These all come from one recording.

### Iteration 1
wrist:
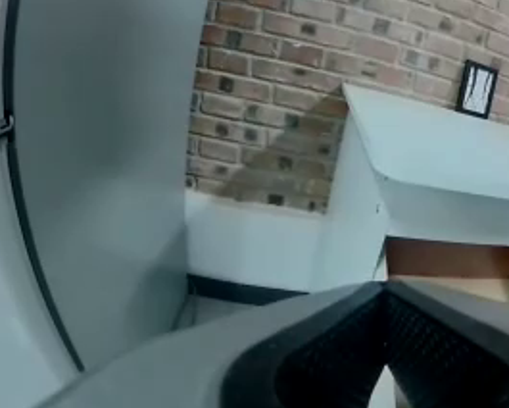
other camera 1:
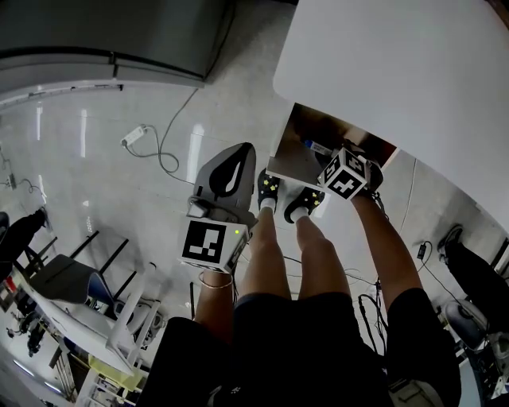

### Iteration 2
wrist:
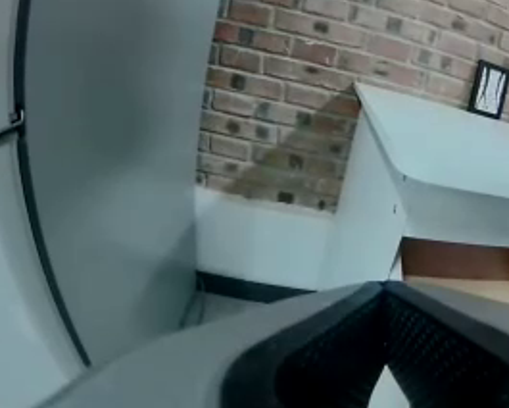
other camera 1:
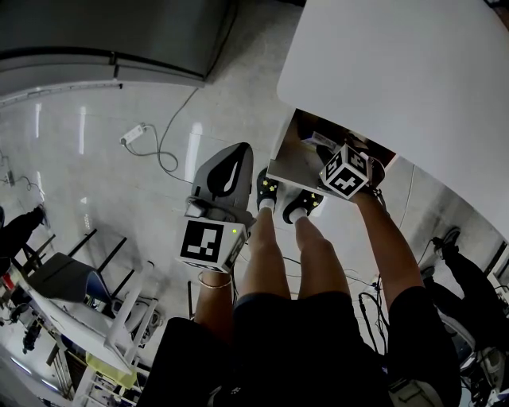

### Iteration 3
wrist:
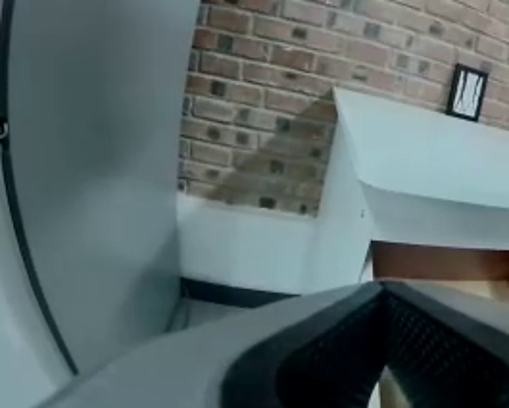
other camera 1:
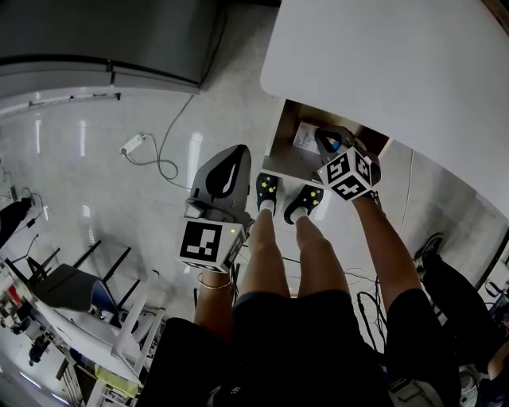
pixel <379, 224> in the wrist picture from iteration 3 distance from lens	25.2 centimeters
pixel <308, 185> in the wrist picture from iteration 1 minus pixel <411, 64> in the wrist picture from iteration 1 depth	22.0 centimeters
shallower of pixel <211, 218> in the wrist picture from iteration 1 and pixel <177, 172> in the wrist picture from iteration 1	pixel <177, 172> in the wrist picture from iteration 1
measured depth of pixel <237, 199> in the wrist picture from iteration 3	89.6 centimeters
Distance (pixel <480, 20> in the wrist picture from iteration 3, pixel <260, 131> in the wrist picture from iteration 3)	70.3 centimeters
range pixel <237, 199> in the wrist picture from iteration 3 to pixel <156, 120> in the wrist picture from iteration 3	34.6 centimeters
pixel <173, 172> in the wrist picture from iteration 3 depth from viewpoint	81.1 centimeters
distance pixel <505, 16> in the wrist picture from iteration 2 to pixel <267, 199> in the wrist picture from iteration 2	87.0 centimeters
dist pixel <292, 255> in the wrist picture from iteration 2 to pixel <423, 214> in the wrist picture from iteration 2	73.8 centimeters
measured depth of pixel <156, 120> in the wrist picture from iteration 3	63.0 centimeters
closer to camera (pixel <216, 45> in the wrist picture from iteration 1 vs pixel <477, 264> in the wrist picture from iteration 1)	pixel <477, 264> in the wrist picture from iteration 1
